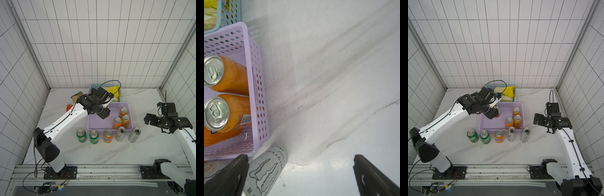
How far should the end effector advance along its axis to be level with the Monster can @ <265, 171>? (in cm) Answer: In the gripper's forward direction, the gap from the tips to the Monster can @ <265, 171> measures 4.7 cm.
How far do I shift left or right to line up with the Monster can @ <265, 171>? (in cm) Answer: Measured sideways from the fingers, the position of the Monster can @ <265, 171> is 5.9 cm to the left.
